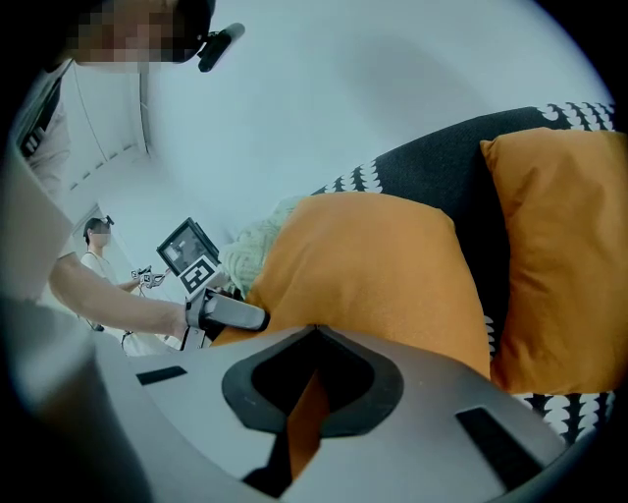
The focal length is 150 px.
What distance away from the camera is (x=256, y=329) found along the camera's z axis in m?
0.16

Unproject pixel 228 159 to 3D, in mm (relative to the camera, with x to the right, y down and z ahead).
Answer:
(-488, -516, 679)

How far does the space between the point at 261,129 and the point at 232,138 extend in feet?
0.75

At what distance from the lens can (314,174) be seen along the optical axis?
1.645 feet

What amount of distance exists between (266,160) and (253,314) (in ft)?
2.08

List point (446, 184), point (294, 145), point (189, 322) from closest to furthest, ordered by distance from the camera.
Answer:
point (189, 322)
point (446, 184)
point (294, 145)

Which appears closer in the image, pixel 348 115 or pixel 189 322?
pixel 189 322

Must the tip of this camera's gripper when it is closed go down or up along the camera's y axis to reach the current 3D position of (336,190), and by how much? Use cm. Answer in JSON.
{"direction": "up", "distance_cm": 24.3}

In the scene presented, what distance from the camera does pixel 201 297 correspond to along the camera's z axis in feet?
0.57

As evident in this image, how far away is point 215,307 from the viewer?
0.17 meters

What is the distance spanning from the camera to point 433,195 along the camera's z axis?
0.26 metres

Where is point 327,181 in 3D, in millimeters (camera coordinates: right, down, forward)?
(40, -250, 492)

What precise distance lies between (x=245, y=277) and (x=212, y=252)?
0.94 metres

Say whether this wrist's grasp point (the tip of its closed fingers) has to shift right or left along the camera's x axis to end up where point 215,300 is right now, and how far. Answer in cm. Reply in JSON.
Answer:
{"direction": "left", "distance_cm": 13.0}

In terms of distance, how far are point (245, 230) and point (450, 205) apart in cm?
49.3

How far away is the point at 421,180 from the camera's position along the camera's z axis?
10.63 inches

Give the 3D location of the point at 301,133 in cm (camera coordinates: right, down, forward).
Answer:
(-4.7, -39.8, 41.7)

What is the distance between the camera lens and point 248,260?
12.28 inches

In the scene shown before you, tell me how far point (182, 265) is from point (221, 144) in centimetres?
93.9

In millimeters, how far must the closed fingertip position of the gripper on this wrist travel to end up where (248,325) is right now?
98

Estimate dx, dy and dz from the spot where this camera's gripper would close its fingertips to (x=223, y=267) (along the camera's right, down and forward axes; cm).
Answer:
(-22.3, -1.5, 22.7)

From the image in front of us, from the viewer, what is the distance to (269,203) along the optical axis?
0.74 meters

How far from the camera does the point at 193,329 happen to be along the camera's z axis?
0.17 m

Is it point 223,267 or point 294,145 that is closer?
point 223,267

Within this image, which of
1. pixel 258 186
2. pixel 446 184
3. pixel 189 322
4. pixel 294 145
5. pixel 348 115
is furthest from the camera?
pixel 258 186

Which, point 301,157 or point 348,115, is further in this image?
point 301,157

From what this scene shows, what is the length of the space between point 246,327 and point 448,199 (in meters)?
0.42
